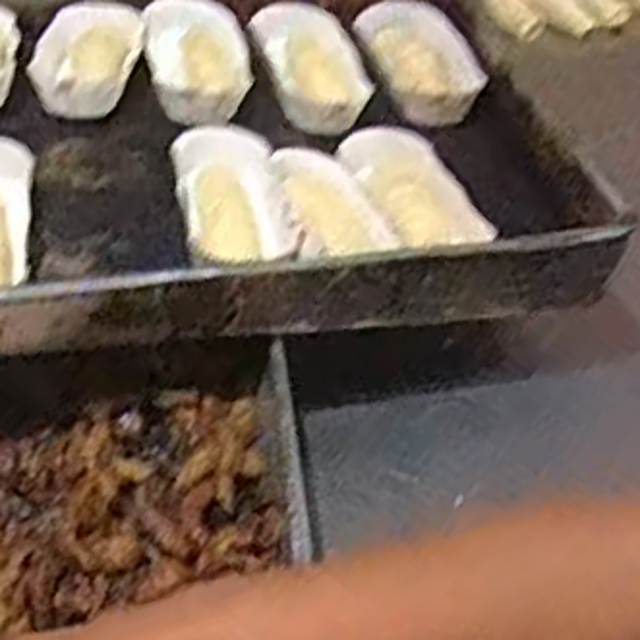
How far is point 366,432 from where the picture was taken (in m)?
0.66

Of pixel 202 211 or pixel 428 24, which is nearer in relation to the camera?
pixel 202 211

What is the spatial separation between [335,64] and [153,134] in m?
0.17

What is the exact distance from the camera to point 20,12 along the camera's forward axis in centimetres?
83.8

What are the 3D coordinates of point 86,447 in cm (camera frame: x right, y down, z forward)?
(-13.5, 7.4, 62.0)

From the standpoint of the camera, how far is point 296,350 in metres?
0.66

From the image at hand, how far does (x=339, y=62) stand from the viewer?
0.85 meters

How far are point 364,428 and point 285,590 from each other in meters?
0.30

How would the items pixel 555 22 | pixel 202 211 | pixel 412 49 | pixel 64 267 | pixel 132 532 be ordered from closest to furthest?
pixel 132 532
pixel 64 267
pixel 202 211
pixel 412 49
pixel 555 22

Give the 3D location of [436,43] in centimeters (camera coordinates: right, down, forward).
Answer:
(9.0, -21.6, 85.3)

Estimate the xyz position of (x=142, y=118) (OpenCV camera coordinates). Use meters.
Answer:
(-0.126, -0.143, 0.767)

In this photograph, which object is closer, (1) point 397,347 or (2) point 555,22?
(1) point 397,347

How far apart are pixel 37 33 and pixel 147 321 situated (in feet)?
1.17

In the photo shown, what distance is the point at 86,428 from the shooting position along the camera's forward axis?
0.63 m

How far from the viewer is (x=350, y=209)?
697mm

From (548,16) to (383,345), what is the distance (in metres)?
0.50

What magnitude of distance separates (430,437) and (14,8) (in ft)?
1.54

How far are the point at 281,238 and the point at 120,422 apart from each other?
0.15 metres

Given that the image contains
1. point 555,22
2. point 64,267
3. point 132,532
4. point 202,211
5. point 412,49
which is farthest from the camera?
point 555,22

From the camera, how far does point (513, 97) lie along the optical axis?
2.552ft

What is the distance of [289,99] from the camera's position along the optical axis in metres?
0.81

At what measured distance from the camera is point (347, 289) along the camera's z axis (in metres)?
0.60

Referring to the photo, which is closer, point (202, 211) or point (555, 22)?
point (202, 211)
